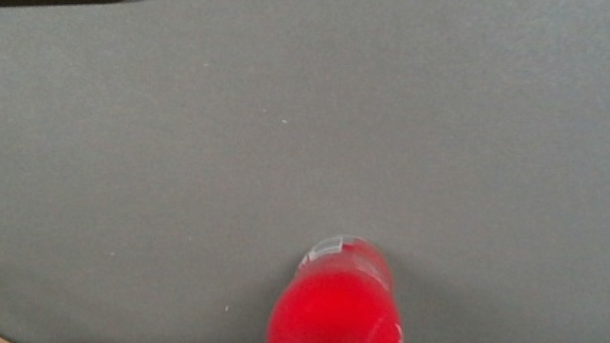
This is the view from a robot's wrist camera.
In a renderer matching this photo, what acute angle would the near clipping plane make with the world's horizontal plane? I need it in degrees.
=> about 5°
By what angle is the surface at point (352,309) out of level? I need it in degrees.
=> about 67°
